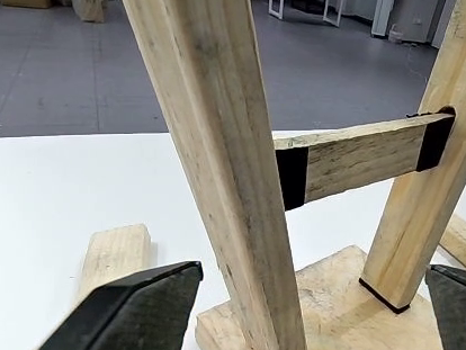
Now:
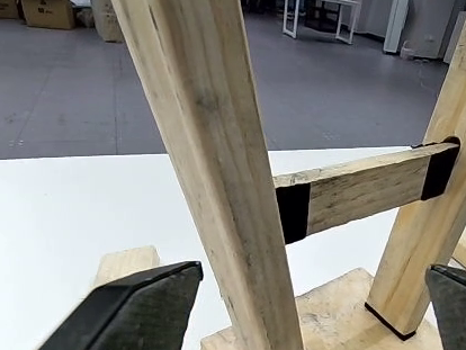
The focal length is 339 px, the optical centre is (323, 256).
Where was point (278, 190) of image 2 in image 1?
[277, 152]
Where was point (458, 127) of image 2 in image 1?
[453, 97]
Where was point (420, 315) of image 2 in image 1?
[413, 289]
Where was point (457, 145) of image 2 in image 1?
[452, 115]
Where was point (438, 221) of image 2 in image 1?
[432, 194]
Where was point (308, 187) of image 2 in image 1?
[307, 151]
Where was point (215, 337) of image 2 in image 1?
[211, 312]
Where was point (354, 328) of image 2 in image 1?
[349, 302]
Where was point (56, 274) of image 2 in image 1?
[44, 252]
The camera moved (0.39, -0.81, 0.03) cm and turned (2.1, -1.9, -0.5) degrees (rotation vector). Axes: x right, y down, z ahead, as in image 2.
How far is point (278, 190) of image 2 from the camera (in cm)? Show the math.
In image 1: (277, 152)
Lens distortion: small
Corrected for the turn = (277, 152) rotated by (-2.1, 1.9, 0.5) degrees = (290, 165)
Disparity in y = 165 - 190 = -25 px
Pixels from centre = 165 - 256 = -91 px
Depth = (focal length * move down - pixels from centre * move ahead) / disparity = (339 * (-0.81) - (-91) * 0.03) / (-25) = (-274.59 - (-2.73)) / (-25) = -271.86 / (-25) = 10.9 cm
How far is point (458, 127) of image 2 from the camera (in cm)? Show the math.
In image 1: (453, 97)
Lens distortion: small
Corrected for the turn = (453, 97) rotated by (-2.1, 1.9, 0.5) degrees = (465, 111)
Disparity in y = 111 - 127 = -16 px
Pixels from centre = 111 - 256 = -145 px
Depth = (focal length * move down - pixels from centre * move ahead) / disparity = (339 * (-0.81) - (-145) * 0.03) / (-16) = (-274.59 - (-4.35)) / (-16) = -270.24 / (-16) = 16.9 cm
